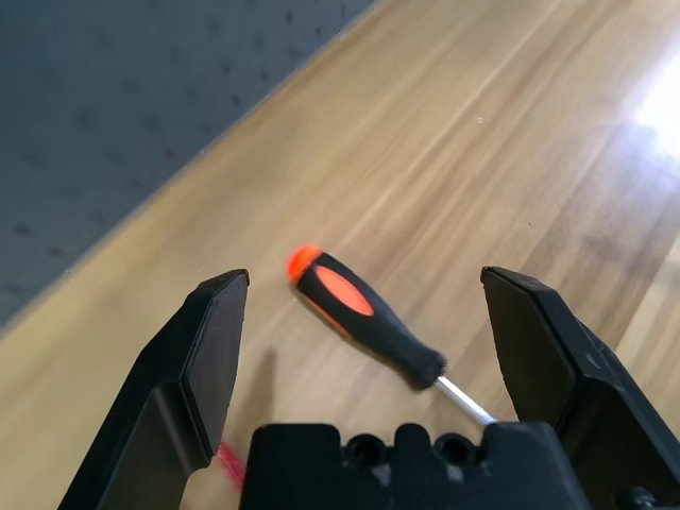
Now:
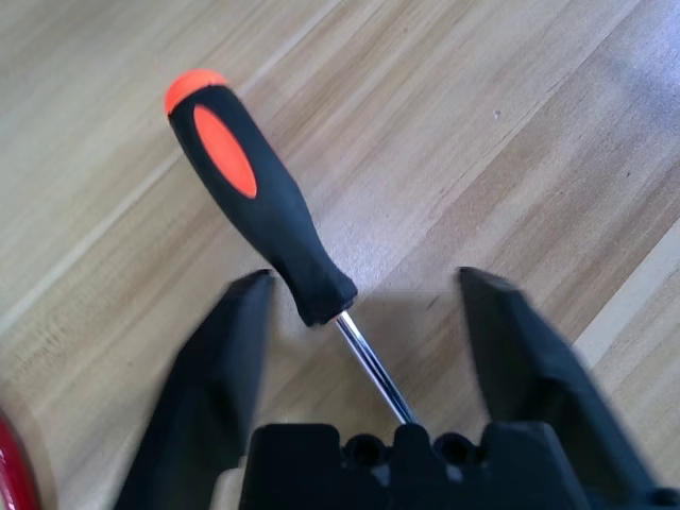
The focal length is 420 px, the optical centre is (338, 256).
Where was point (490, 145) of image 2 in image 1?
[529, 242]
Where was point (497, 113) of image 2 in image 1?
[529, 223]
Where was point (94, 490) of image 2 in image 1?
hidden
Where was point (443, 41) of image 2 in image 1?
[487, 182]
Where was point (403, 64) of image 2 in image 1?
[465, 196]
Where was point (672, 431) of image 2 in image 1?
out of view
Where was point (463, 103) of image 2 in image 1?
[507, 218]
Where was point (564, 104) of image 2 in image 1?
[568, 216]
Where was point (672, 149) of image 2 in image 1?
[638, 239]
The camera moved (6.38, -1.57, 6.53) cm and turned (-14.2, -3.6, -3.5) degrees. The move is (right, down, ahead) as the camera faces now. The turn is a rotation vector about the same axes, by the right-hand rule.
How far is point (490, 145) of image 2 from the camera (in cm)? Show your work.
In image 1: (529, 242)
Lens distortion: small
Corrected for the turn = (529, 242) rotated by (14.2, 3.6, 3.5) degrees = (574, 146)
Shift in x = 574 - 490 = 84 px
Pixels from centre = 574 - 338 = 236 px
Depth = (focal length * move right - pixels from centre * move ahead) / shift = (420 * 6.38 - 236 * 6.53) / 84 = (2679.6 - 1541.08) / 84 = 1138.52 / 84 = 13.6 cm
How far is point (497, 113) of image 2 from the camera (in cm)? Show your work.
In image 1: (529, 223)
Lens distortion: small
Corrected for the turn = (529, 223) rotated by (14.2, 3.6, 3.5) degrees = (578, 125)
Shift in x = 578 - 497 = 81 px
Pixels from centre = 578 - 338 = 240 px
Depth = (focal length * move right - pixels from centre * move ahead) / shift = (420 * 6.38 - 240 * 6.53) / 81 = (2679.6 - 1567.2) / 81 = 1112.4 / 81 = 13.7 cm
